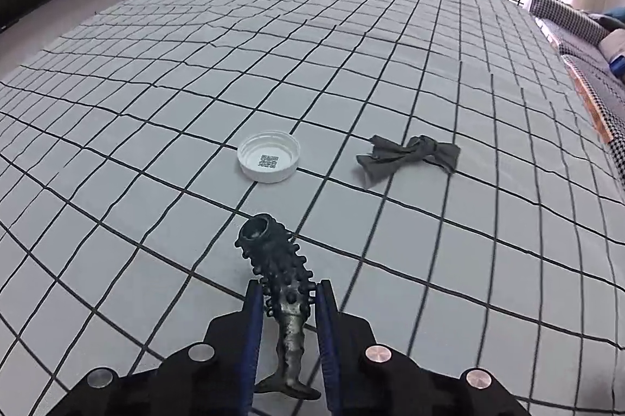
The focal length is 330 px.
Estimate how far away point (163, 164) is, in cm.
22.2
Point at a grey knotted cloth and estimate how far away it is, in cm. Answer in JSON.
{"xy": [386, 158], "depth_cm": 20.5}
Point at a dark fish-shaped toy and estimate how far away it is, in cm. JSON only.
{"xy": [263, 238], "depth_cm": 13.2}
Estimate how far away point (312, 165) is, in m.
0.219
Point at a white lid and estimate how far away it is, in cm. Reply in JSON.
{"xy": [269, 155], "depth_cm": 22.4}
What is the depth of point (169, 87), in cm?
28.5
